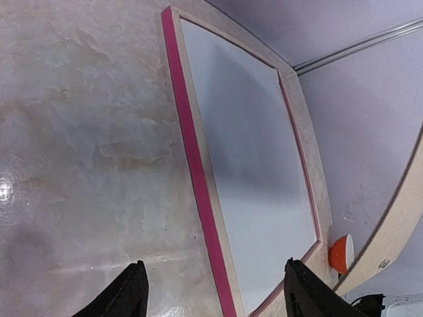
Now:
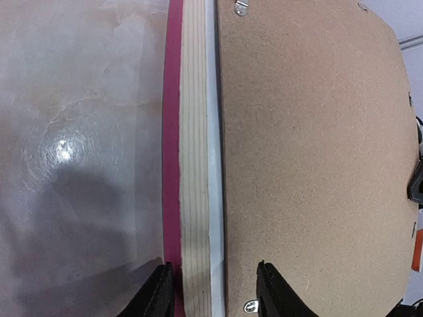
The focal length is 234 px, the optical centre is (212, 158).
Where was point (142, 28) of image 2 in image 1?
[20, 121]
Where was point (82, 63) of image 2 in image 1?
out of view
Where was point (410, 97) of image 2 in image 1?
[295, 124]
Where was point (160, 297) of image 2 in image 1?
on the gripper
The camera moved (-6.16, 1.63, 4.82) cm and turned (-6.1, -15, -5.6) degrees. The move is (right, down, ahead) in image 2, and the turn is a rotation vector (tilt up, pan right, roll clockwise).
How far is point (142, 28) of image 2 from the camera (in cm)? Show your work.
Match in image 1: (20, 121)
Lens distortion: too large to triangulate
Depth ≈ 11.1 cm
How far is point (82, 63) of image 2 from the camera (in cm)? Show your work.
Match in image 1: out of view, so can't triangulate
Depth ≈ 9.3 cm
